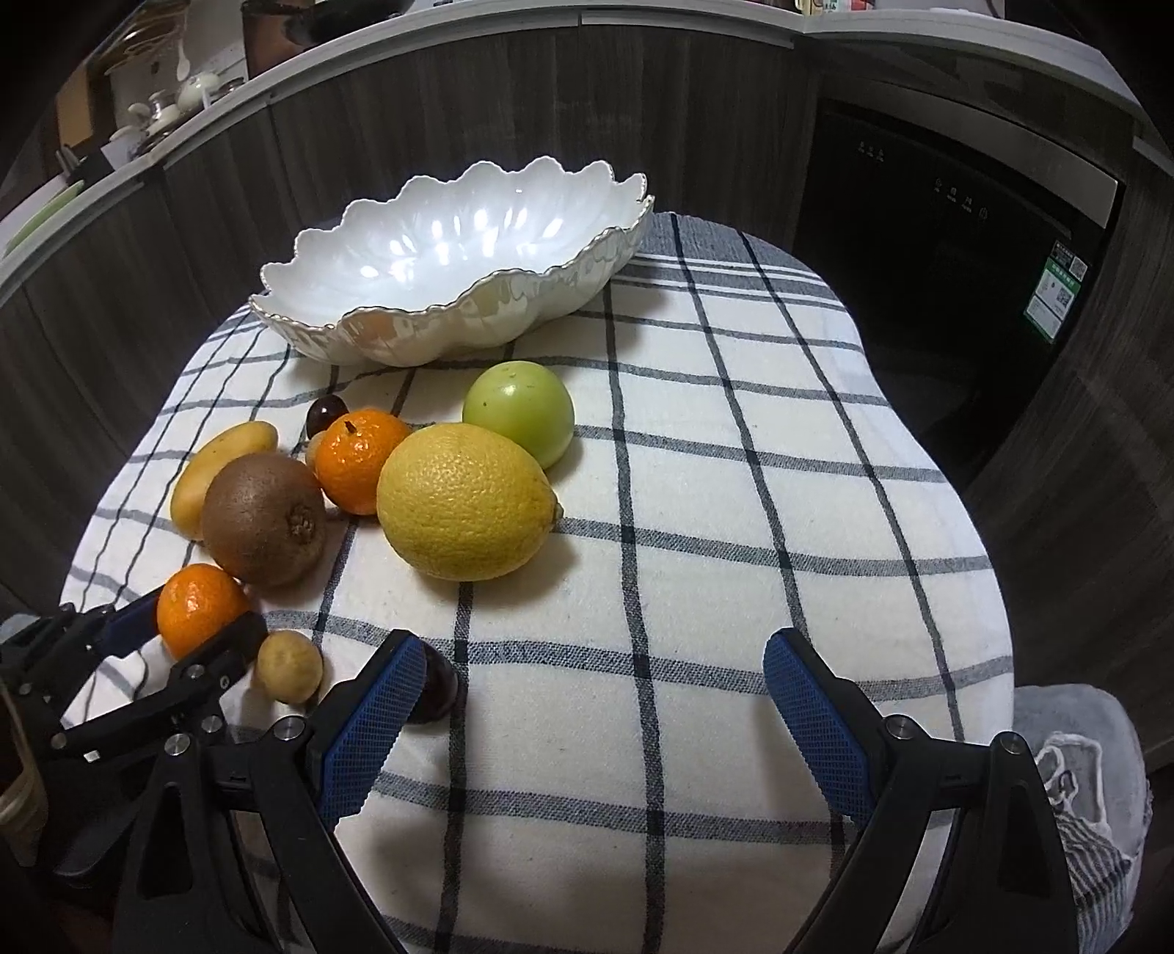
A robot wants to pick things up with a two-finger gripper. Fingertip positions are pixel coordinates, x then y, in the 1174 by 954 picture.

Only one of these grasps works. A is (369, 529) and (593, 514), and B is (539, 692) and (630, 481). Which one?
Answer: A

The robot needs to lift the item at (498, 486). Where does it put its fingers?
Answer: [[372, 520], [591, 506]]

